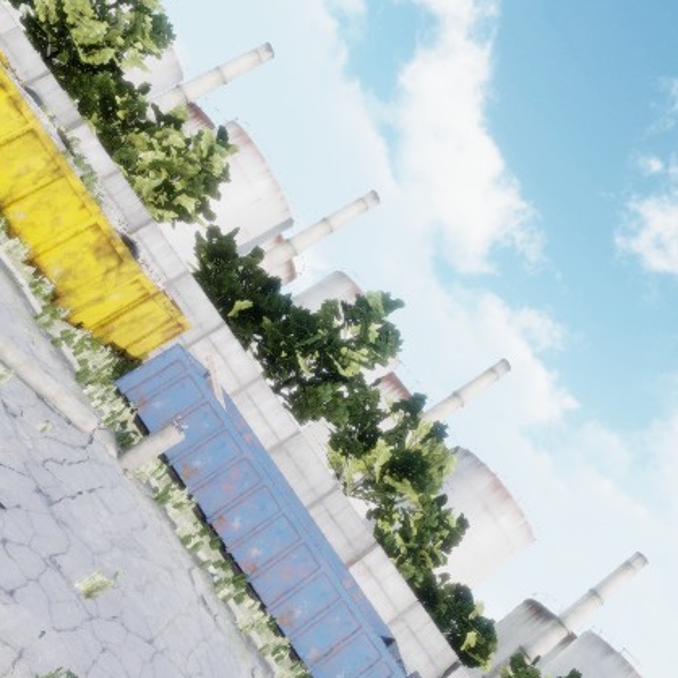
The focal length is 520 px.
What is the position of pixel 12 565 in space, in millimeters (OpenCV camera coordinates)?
(-3963, 2829, 6586)

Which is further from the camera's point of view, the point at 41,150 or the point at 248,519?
the point at 41,150

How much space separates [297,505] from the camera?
18.7 metres

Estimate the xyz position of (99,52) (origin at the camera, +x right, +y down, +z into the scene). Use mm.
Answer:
(-11919, -14290, 30542)

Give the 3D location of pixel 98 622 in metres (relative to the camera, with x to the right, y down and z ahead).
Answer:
(-3.33, 3.99, 7.24)

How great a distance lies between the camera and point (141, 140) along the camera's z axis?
3155 cm

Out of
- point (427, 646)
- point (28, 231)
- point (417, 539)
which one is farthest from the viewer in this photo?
point (417, 539)

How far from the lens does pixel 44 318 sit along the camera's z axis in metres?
14.1

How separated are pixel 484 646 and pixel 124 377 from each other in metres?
20.3

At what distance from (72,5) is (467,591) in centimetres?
3434

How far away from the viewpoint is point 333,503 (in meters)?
21.2

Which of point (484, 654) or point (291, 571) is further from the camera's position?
point (484, 654)

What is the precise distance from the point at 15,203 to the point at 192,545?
11693 millimetres

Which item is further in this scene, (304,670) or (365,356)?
(365,356)

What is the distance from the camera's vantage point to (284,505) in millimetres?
14641

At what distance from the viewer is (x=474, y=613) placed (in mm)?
23370

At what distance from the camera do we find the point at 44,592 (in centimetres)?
672

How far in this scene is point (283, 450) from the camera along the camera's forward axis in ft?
72.0

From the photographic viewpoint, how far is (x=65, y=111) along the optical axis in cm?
2693

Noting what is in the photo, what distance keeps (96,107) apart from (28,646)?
3531 cm

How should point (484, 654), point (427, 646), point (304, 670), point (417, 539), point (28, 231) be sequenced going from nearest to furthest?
1. point (304, 670)
2. point (28, 231)
3. point (427, 646)
4. point (484, 654)
5. point (417, 539)

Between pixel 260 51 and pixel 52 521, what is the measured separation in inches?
2620

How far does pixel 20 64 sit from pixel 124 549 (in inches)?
1042
